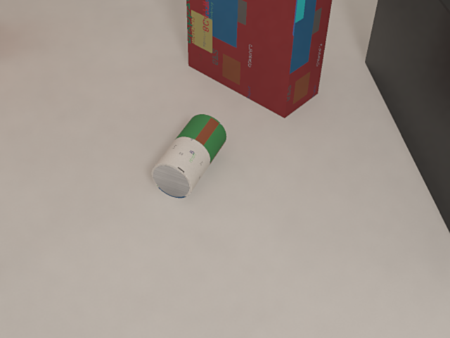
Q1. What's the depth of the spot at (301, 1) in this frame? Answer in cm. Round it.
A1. 35 centimetres.

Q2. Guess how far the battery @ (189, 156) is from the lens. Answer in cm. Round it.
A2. 34 centimetres.

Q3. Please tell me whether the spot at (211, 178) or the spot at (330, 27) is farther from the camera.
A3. The spot at (330, 27).

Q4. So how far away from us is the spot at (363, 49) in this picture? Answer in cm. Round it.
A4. 47 centimetres.

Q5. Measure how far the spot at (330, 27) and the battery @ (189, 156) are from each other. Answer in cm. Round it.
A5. 22 centimetres.

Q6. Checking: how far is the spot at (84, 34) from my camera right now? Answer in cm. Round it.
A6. 48 centimetres.

